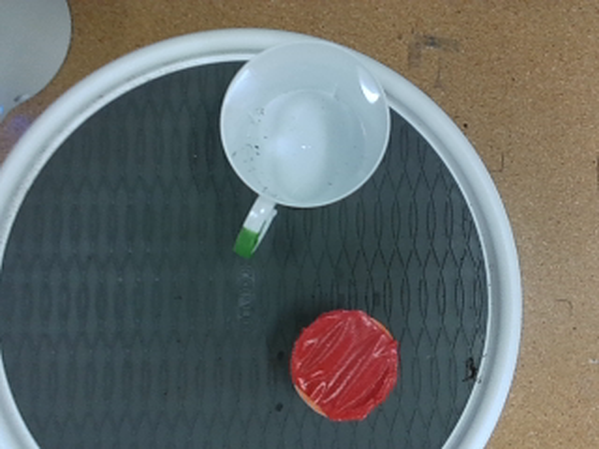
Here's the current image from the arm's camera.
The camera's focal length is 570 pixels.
Give me the range from the camera to the spot at pixel (109, 49). Give it in inches. Reply in plain English.
Answer:
Looking through the camera, the spot at pixel (109, 49) is about 20.0 in away.
the depth at the spot at pixel (272, 105)? Give it in inches. Reply in plain English.
Answer:
The range from the camera to the spot at pixel (272, 105) is 12.3 in.
Which is further into the scene, the spot at pixel (298, 240) or the spot at pixel (412, 45)? Reply in plain English.
Answer:
Of the spot at pixel (298, 240) and the spot at pixel (412, 45), the more remote from the camera is the spot at pixel (412, 45).
How far off is the spot at pixel (302, 313) from whoever took this picture? Give it in inches. Reply in plain English.
Answer:
The depth at the spot at pixel (302, 313) is 12.7 in.
Estimate depth: the spot at pixel (478, 15). Give it in inches. Reply in plain English.
Answer:
Measured from the camera, the spot at pixel (478, 15) is 20.2 in away.
Would you say the spot at pixel (463, 131) lies more than 9 in from where the camera is? (Y/N)
Answer:
Y
